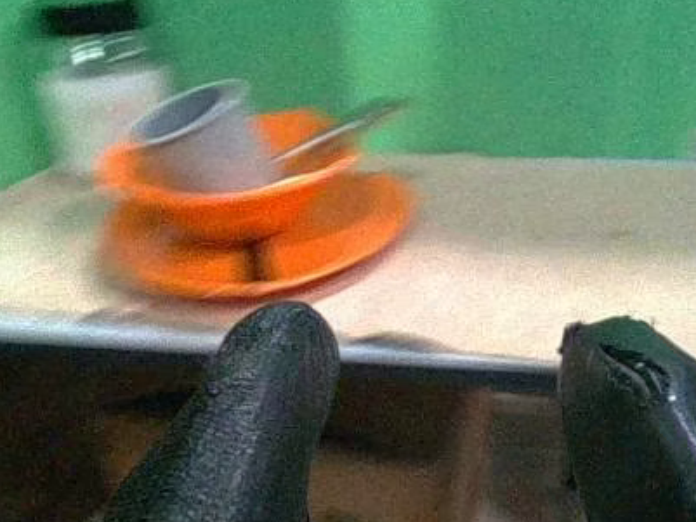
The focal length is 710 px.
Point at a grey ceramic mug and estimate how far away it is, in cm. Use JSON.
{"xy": [202, 143], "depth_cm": 42.1}
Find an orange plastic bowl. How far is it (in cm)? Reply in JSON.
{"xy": [252, 215], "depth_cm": 42.9}
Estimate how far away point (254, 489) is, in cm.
6.3
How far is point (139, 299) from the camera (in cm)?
42.3
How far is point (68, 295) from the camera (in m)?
0.433
